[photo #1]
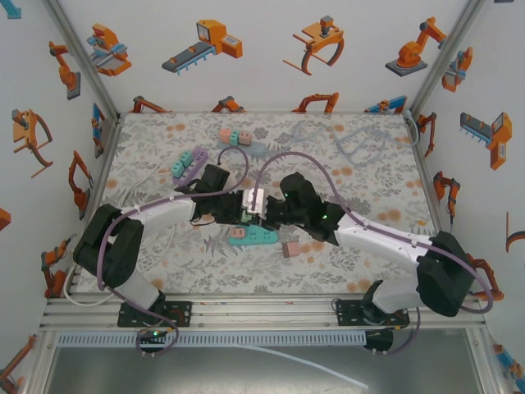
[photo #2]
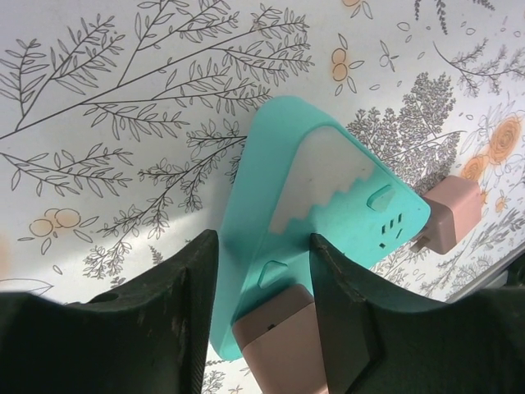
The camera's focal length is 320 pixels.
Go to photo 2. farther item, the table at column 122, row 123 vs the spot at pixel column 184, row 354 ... table at column 122, row 123
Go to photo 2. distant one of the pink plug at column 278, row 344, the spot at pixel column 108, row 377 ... pink plug at column 278, row 344
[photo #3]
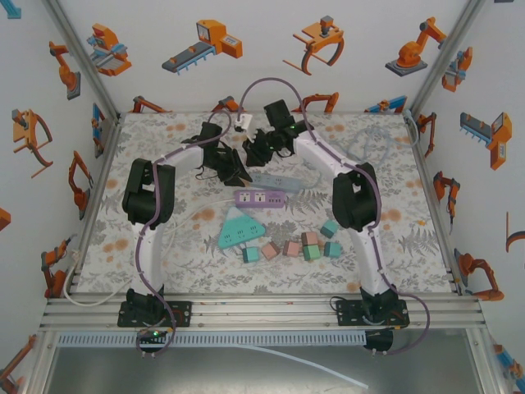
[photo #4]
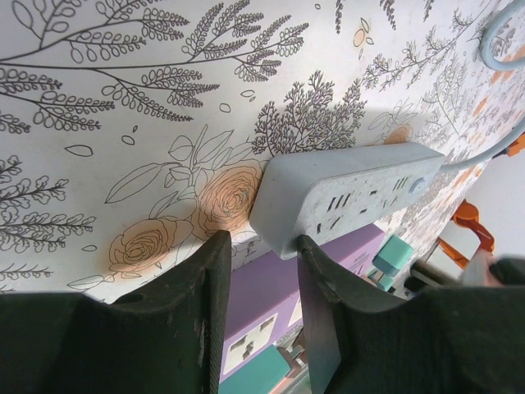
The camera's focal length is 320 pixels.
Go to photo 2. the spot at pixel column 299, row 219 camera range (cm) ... 13.8
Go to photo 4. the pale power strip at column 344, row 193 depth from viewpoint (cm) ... 15.2
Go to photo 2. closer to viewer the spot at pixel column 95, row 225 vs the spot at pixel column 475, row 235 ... spot at pixel column 95, row 225
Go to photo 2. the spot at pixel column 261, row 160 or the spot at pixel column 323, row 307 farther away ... spot at pixel column 261, row 160
